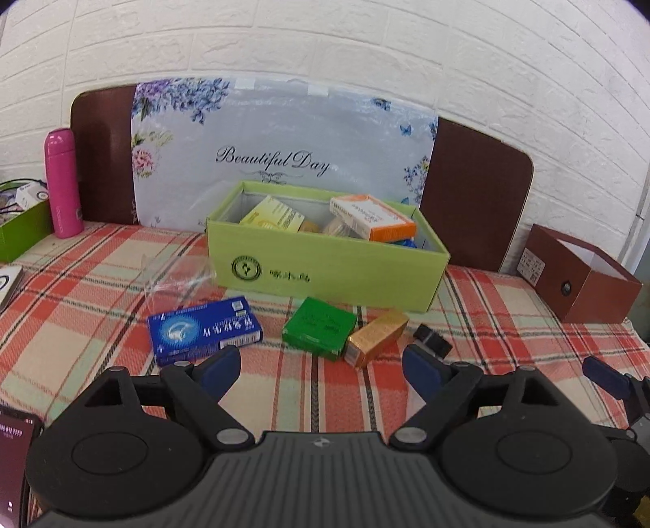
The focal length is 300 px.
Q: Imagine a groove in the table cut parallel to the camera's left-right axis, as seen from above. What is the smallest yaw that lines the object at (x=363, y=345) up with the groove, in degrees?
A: 44
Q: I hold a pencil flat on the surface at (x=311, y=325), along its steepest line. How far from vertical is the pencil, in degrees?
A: 89
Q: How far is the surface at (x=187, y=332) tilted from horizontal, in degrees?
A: 2
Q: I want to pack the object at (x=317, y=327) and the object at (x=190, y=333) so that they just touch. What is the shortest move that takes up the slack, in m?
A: 0.022
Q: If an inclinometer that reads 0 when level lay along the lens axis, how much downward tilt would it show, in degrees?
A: 31
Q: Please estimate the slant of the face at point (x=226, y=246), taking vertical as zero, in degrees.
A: 0
